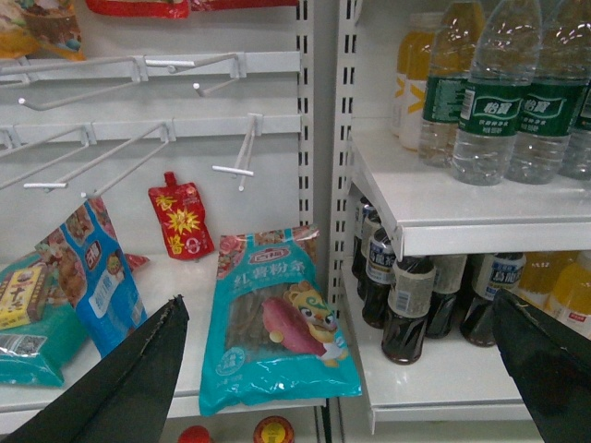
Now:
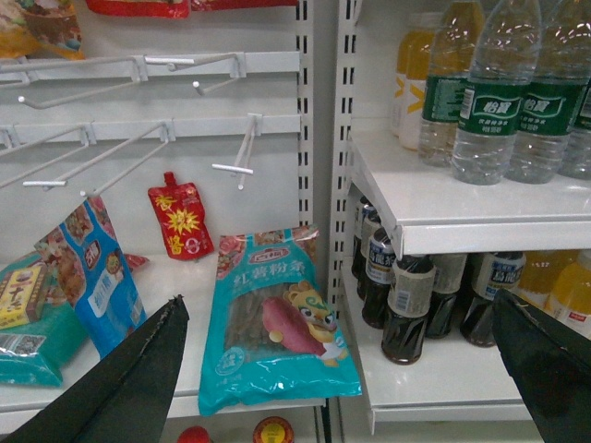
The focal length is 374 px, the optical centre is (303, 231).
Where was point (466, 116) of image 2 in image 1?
[467, 117]
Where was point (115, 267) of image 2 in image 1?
[116, 267]
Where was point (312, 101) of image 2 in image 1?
[312, 101]
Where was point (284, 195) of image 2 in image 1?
[285, 195]
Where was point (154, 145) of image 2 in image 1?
[155, 145]
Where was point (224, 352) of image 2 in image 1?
[225, 352]
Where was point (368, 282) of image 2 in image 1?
[369, 282]
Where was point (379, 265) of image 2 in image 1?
[379, 265]
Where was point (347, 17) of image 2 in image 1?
[348, 17]
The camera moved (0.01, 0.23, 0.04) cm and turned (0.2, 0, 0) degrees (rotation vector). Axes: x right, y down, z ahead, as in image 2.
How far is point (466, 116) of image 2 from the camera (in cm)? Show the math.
Same point in image 1: (467, 117)
Lens distortion: small
Corrected for the turn = (467, 117) rotated by (-0.2, 0, 0) degrees = (467, 118)
Parallax in y = 118 - 116 = 2 px, too small to triangulate
Depth ≈ 42.5 cm
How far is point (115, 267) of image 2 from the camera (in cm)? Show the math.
Same point in image 1: (116, 267)
Lens distortion: small
Corrected for the turn = (116, 267) rotated by (-0.2, 0, 0) degrees = (116, 268)
Parallax in x = 116 - 115 = 1 px, too small to triangulate
Depth ≈ 51.0 cm
